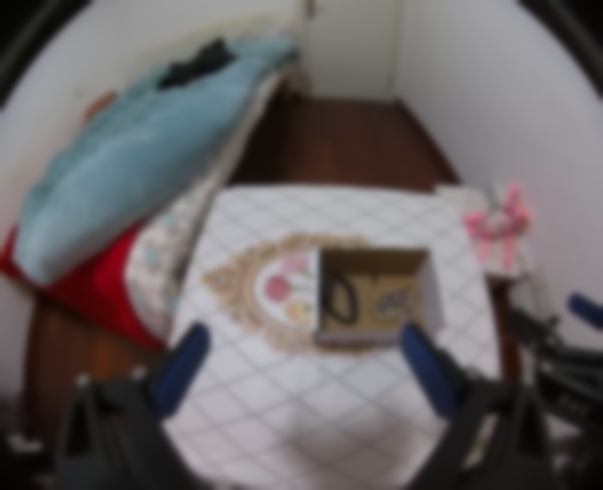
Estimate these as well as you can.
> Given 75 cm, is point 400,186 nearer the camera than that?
no
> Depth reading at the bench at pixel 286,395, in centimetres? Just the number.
28
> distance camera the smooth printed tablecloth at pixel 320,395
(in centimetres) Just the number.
27
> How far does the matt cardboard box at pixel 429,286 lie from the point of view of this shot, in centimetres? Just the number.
31
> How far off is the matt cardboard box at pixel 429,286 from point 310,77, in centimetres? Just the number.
219
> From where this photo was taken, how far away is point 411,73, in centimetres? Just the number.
133
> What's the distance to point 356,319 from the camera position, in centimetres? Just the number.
33
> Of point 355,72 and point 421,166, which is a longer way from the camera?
point 355,72
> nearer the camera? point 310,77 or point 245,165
point 245,165
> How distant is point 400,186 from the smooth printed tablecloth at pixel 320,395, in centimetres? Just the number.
116
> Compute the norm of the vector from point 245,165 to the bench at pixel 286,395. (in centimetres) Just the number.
127
